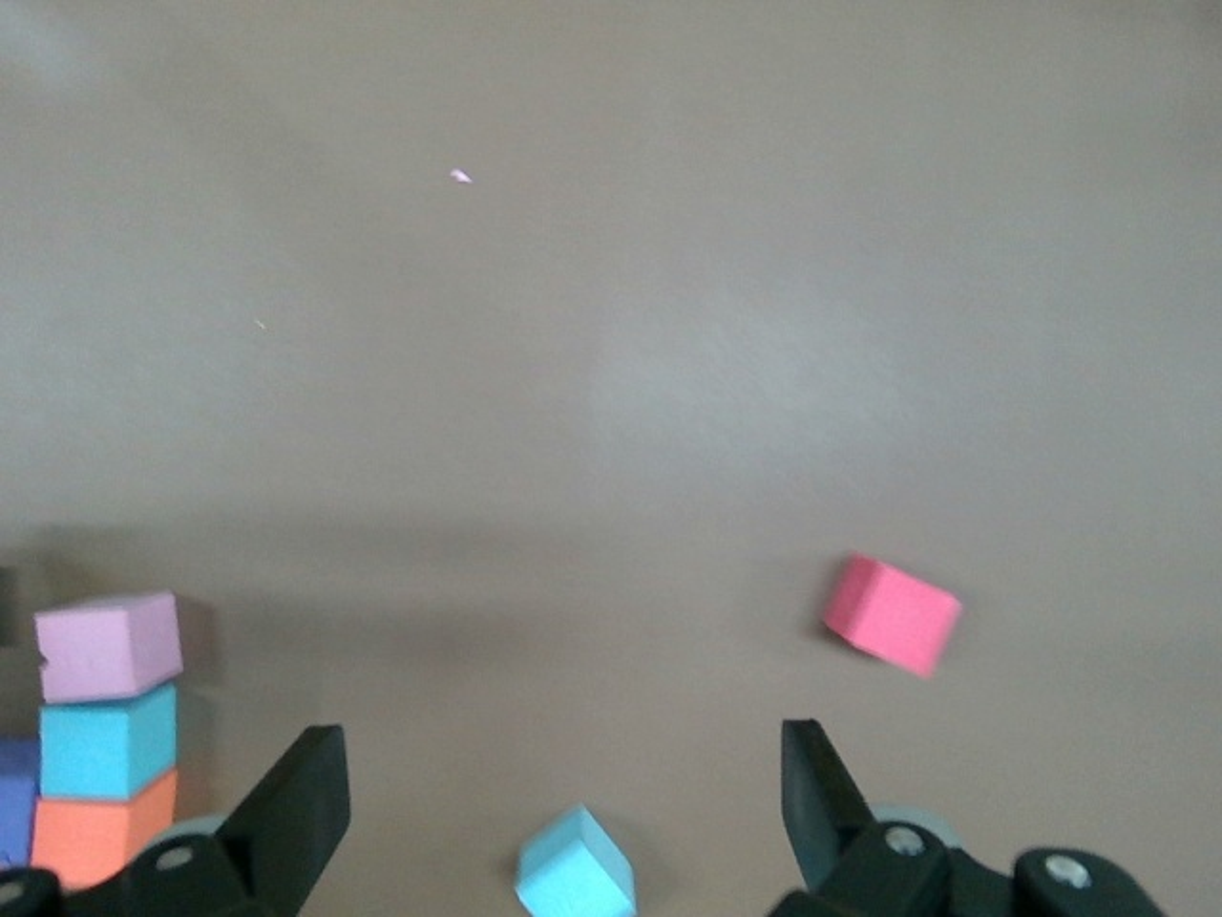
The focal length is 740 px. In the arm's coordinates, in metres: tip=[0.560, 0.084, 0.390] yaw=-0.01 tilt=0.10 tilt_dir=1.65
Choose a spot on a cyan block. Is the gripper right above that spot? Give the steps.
Cyan block: pixel (575, 874)
Where the gripper would land: (601, 529)
Error right in the image ≈ -0.020 m
Error up in the image ≈ -0.230 m
Image right, in the arm's axes = (cos(yaw), sin(yaw)) = (cos(-0.01), sin(-0.01)) = (1.000, -0.010)
Image up, in the arm's axes = (-sin(yaw), cos(yaw)) = (0.010, 1.000)
Move = error right × image right + error up × image up = -0.020 × (1.000, -0.010) + (-0.230) × (0.010, 1.000) = (-0.022, -0.230) m
New position = tip + move = (0.560, 0.084) + (-0.022, -0.230) = (0.538, -0.146) m
Length of the move = √((-0.022)² + (-0.230)²) = 0.231 m
Lined up (within 0.02 m)? 0.231 ≥ 0.02, so no
